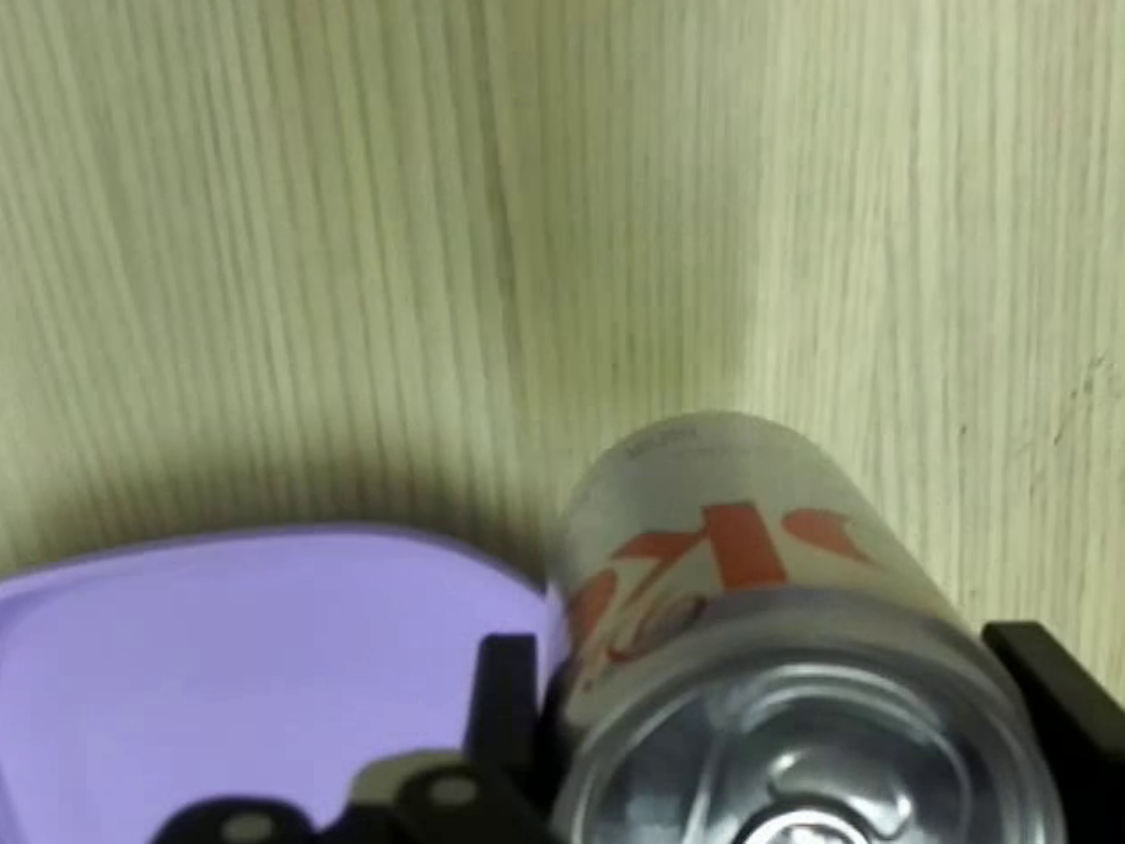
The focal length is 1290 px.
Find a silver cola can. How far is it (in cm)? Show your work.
Pixel: (776, 646)
Edge pixels: (562, 696), (1023, 703)
Span in the image = √((1023 − 562)² + (703 − 696)²) = 461 px
Real span ≈ 4.9 cm
Distance from the camera = focal length × real span ÷ span in the image = 1290 × 4.9 ÷ 461 = 13.7 cm
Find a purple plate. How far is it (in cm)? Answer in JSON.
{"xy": [227, 720], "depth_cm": 33.0}
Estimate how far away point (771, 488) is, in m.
0.175
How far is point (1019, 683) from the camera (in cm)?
15.0
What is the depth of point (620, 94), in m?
0.266
